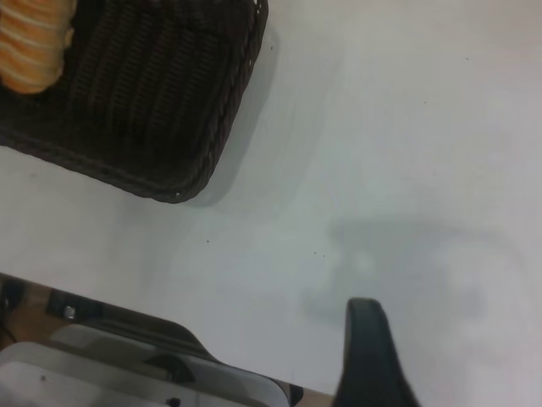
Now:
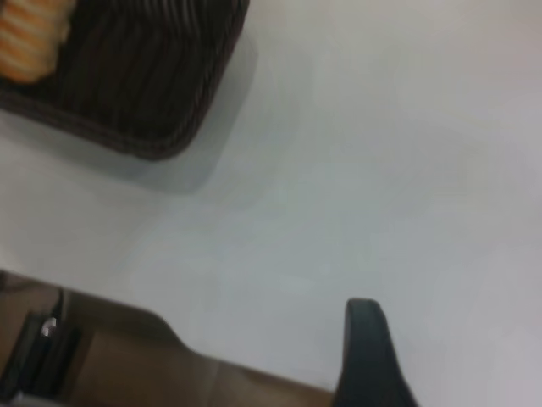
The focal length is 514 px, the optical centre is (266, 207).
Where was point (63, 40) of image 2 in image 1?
[68, 44]
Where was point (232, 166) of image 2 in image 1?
[254, 176]
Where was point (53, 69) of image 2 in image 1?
[60, 75]
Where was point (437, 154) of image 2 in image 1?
[475, 161]
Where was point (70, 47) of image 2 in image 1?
[76, 46]
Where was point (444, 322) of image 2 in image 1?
[468, 340]
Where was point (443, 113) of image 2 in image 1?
[485, 112]
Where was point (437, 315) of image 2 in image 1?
[462, 332]
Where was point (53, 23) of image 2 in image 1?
[54, 31]
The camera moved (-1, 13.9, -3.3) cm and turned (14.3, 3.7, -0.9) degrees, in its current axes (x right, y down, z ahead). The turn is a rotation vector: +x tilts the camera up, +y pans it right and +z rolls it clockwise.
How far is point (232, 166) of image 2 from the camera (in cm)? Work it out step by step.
In image 1: (254, 176)
Lens distortion: small
Without the rotation = (254, 176) rotated by (-14.3, -3.7, 0.9) degrees = (220, 305)
Shift in y = 305 − 166 = 139 px
Pixels from centre = 305 − 207 = 98 px
Depth = (focal length × move down − pixels from centre × move ahead) ÷ shift = (514 × 13.9 − 98 × (-3.3)) ÷ 139 = (7144.6 − (-323.4)) ÷ 139 = 7468 ÷ 139 = 53.7 cm
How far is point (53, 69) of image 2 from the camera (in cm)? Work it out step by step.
In image 1: (60, 75)
Lens distortion: small
Without the rotation = (60, 75) rotated by (-14.3, -3.7, 0.9) degrees = (29, 201)
Shift in y = 201 − 69 = 132 px
Pixels from centre = 201 − 207 = -6 px
Depth = (focal length × move down − pixels from centre × move ahead) ÷ shift = (514 × 13.9 − (-6) × (-3.3)) ÷ 132 = (7144.6 − 19.8) ÷ 132 = 7124.8 ÷ 132 = 54.0 cm
